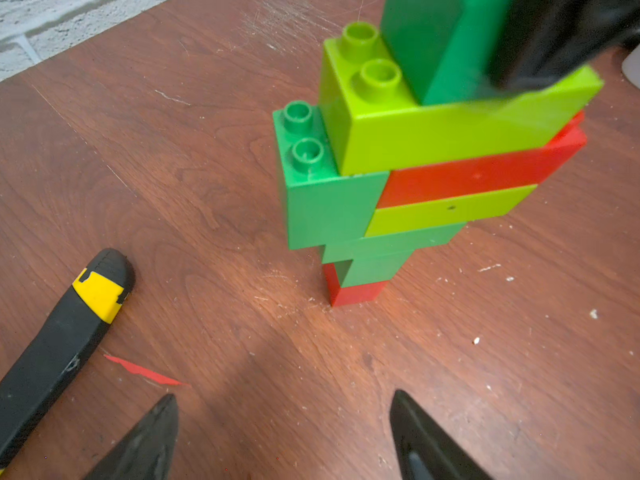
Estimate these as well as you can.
- The knife at x=45, y=365 or the red block at x=407, y=187: which one is nearer the fingertips?
= red block
